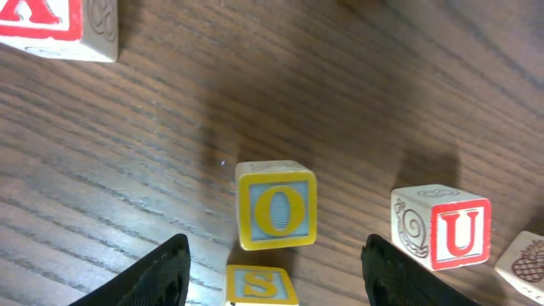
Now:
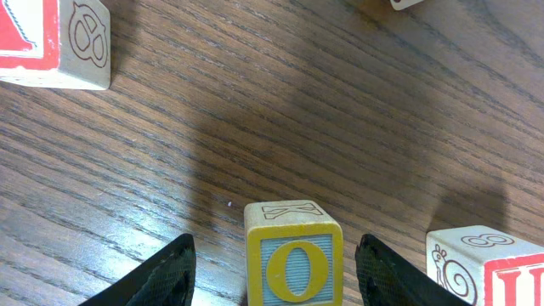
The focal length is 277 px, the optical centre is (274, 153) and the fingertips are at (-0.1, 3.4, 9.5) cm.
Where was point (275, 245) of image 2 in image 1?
[261, 190]
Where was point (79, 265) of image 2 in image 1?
[93, 215]
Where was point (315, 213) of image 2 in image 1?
[295, 167]
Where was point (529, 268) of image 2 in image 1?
[466, 211]
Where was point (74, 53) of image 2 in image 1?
[91, 27]
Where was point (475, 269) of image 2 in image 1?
[425, 214]
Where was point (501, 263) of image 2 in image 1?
[444, 207]
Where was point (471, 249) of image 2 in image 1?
[423, 199]
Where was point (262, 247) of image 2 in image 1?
[251, 191]
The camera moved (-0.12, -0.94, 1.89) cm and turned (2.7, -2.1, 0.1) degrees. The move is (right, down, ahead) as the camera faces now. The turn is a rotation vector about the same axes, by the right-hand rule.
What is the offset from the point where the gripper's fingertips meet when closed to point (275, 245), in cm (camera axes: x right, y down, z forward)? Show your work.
Match in image 1: (261, 190)
Lens distortion: small
Without the rotation = (261, 190) rotated by (-2.7, 2.1, -0.1) degrees = (271, 203)
Disparity in y = 203 - 245 = -42 px
Pixels from centre = 203 - 153 = 50 px
Depth = (focal length · move down - pixels from centre · move ahead) / disparity = (277 · (-0.94) - 50 · 1.89) / (-42) = (-260.38 - 94.5) / (-42) = -354.88 / (-42) = 8.4 cm
Right of the camera = (x - centre x) · depth / focal length = (275 - 274) · 8.4 / 277 = 0.0 cm
Down from the camera = (y - centre y) · depth / focal length = (245 - 153) · 8.4 / 277 = 2.8 cm
From the fingertips = (right, down, depth) - fingertips = (0.0, 2.8, 8.4) - (-0.1, 3.4, 9.5) = (0.1, -0.6, -1.1) cm
Is that point where the fingertips would close? yes
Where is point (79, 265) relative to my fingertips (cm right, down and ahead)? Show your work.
Match in image 1: (93, 215)
Lens distortion: small
Without the rotation = (93, 215) rotated by (-2.7, 2.1, -0.1) degrees = (105, 228)
Disparity in y = 228 - 265 = -37 px
Pixels from centre = 228 - 153 = 75 px
Depth = (focal length · move down - pixels from centre · move ahead) / disparity = (277 · (-0.94) - 75 · 1.89) / (-37) = (-260.38 - 141.75) / (-37) = -402.13 / (-37) = 10.9 cm
Right of the camera ≈ -7.8 cm
Down from the camera ≈ 4.5 cm
From the fingertips = (right, down, depth) - fingertips = (-7.8, 4.5, 10.9) - (-0.1, 3.4, 9.5) = (-7.7, 1.1, 1.4) cm
Is that point where the fingertips would close? no
